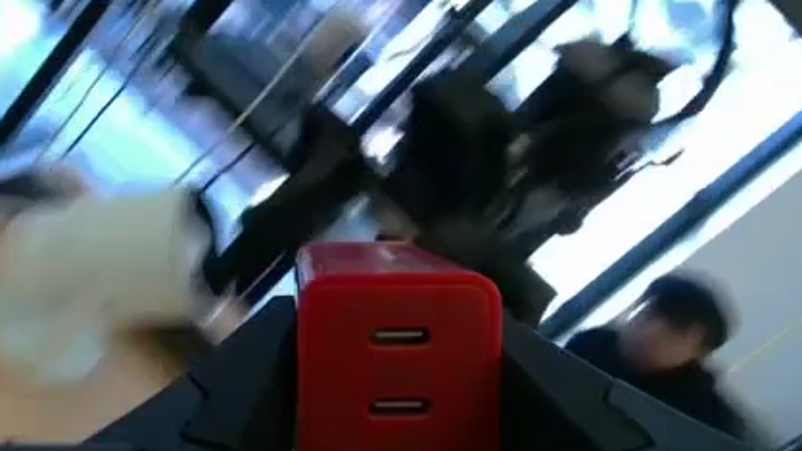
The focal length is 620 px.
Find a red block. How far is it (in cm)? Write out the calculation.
Location: (400, 313)
Endpoints: (298, 399), (497, 399)
Span in pixels = 497 - 298 = 199 px
Real span ≈ 2.7 cm
Depth = focal length * real span / span in pixels = 620 * 2.7 / 199 = 8.4 cm
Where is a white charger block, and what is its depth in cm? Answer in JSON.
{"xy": [102, 256], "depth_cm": 44.2}
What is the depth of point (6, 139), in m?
2.17
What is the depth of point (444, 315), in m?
0.08
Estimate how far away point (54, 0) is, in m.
3.04
